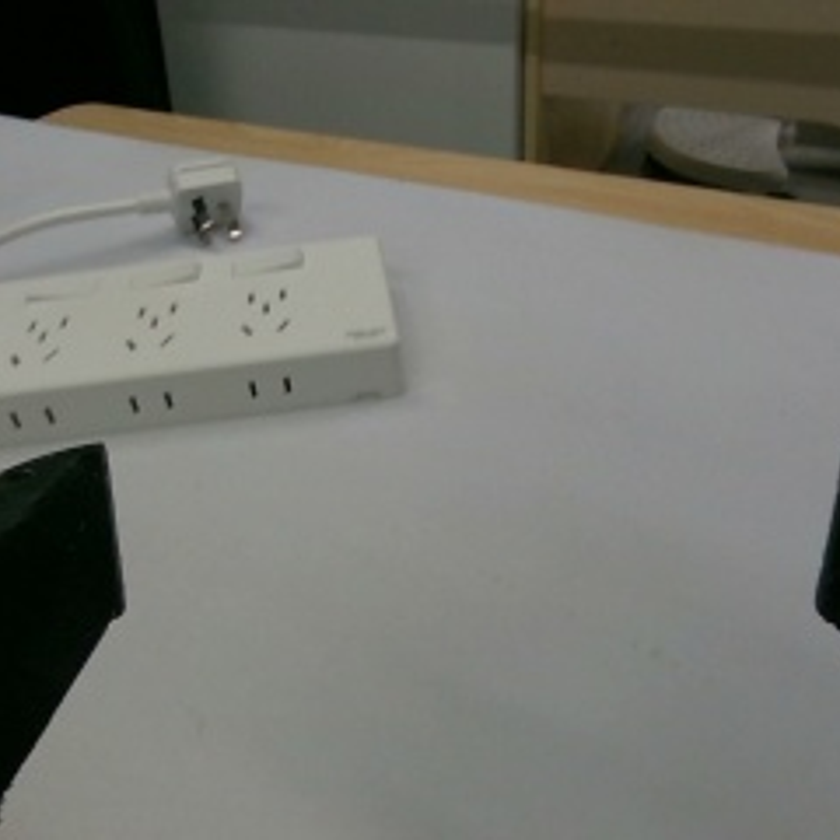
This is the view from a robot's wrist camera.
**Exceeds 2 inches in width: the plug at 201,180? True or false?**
False

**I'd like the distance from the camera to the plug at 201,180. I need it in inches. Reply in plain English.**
I'd estimate 15.1 inches.

